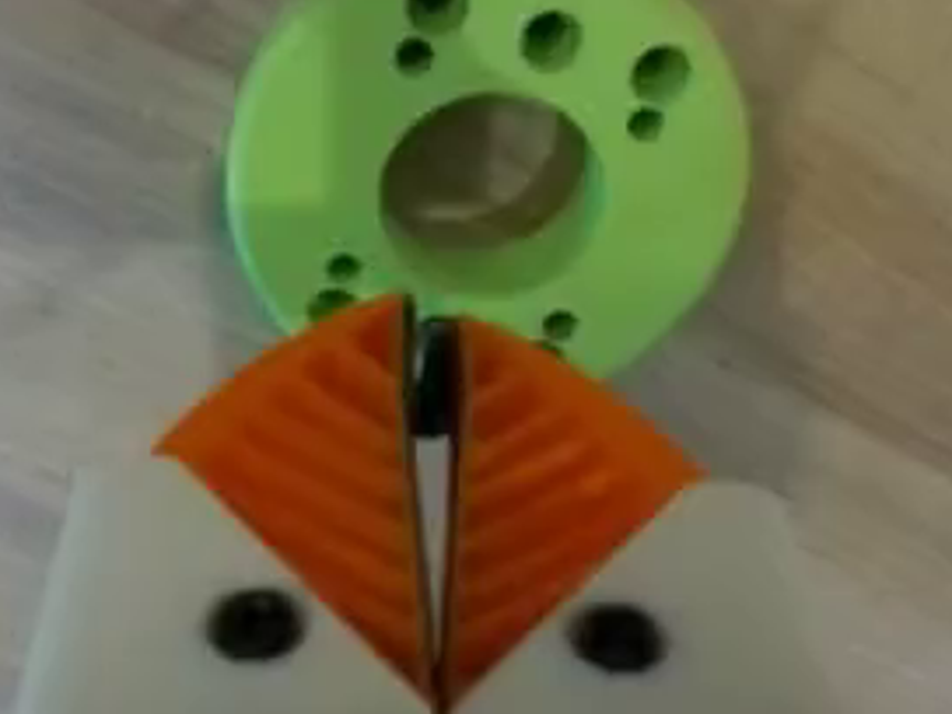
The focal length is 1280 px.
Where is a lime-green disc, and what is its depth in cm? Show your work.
Pixel: (484, 5)
Edges: (239, 95), (748, 171)
Size in pixels = sqrt((748 - 239)**2 + (171 - 95)**2) = 515 px
True size ~ 8.6 cm
Distance = focal length * true size / size in pixels = 1280 * 8.6 / 515 = 21.4 cm
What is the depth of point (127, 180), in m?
0.230
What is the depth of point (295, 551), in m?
0.155
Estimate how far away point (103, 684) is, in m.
0.133
